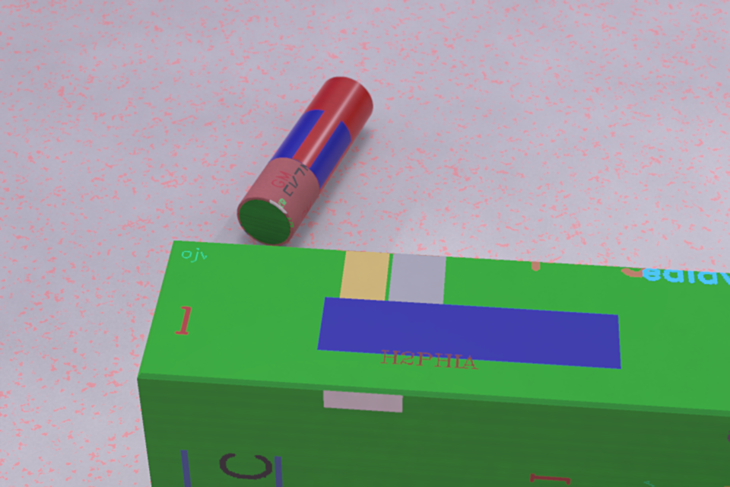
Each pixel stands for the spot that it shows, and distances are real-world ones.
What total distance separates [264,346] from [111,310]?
0.14 m

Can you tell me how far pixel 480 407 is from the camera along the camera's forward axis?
0.991ft

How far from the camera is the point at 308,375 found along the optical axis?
30.5 cm

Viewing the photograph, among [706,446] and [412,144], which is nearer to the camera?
[706,446]

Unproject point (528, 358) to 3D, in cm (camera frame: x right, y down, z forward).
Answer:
(3.2, 2.3, 30.8)

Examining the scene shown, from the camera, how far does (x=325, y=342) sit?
31.1 cm

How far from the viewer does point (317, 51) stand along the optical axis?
21.16 inches

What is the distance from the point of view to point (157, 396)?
0.31m

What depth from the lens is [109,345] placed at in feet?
1.41

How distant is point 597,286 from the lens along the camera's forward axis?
1.063ft

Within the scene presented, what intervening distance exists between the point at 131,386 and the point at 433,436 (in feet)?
0.44

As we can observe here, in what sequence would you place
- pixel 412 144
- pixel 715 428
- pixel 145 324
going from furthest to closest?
1. pixel 412 144
2. pixel 145 324
3. pixel 715 428

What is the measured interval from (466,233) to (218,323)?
16.4 cm

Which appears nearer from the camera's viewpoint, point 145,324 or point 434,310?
point 434,310

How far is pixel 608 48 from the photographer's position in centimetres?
54.0

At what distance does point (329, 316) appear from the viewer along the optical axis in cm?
31.7

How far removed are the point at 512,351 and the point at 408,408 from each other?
0.02m

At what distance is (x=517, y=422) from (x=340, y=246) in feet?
0.54

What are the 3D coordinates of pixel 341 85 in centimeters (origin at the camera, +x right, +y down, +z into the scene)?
(-0.7, -5.0, 49.1)

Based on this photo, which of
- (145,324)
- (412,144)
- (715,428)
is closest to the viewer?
(715,428)

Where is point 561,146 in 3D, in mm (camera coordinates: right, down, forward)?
(63, -31, 498)

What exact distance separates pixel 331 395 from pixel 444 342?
2.6 cm

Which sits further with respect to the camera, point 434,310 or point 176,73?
point 176,73
